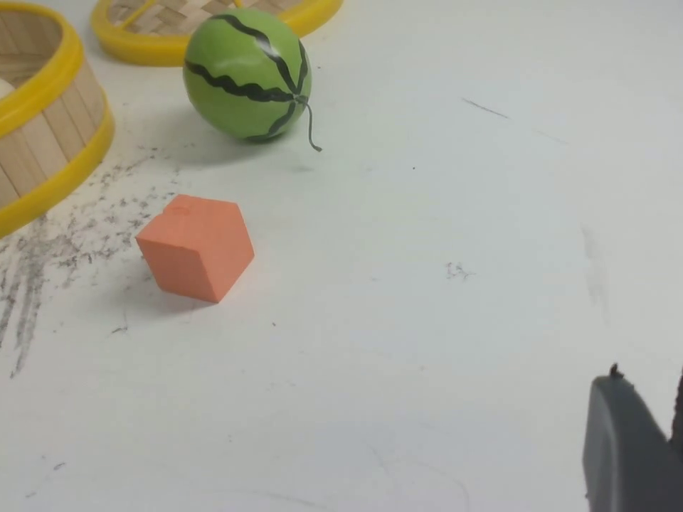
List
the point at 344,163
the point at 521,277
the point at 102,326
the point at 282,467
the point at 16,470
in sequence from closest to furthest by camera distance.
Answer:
1. the point at 282,467
2. the point at 16,470
3. the point at 521,277
4. the point at 102,326
5. the point at 344,163

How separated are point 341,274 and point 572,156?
6.01 inches

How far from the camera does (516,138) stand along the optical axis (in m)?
0.382

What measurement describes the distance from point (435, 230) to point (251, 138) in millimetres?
142

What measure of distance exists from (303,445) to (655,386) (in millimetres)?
139

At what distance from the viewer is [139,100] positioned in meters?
0.491

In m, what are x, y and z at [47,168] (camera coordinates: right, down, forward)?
(-0.170, -0.051, 0.393)

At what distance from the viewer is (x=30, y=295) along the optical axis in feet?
1.135

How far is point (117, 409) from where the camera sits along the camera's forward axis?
0.281 meters

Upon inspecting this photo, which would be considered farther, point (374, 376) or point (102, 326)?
point (102, 326)

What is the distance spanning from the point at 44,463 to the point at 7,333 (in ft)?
0.286

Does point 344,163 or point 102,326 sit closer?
point 102,326

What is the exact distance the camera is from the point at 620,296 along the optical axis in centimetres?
27.9

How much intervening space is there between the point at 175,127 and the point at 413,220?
7.84 inches

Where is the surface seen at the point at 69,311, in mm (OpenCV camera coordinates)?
(-133, 28, 332)

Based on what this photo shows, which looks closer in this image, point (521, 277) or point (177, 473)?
point (177, 473)

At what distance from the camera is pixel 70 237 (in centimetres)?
37.7

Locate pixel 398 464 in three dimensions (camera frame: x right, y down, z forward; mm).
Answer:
(21, 78, 239)

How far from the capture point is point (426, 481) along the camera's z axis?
232 millimetres

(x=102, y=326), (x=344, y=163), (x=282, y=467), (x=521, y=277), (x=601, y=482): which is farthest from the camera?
(x=344, y=163)

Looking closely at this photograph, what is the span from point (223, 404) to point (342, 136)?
20.2 cm

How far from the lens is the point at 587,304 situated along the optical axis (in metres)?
0.279

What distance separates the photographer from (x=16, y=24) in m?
0.490
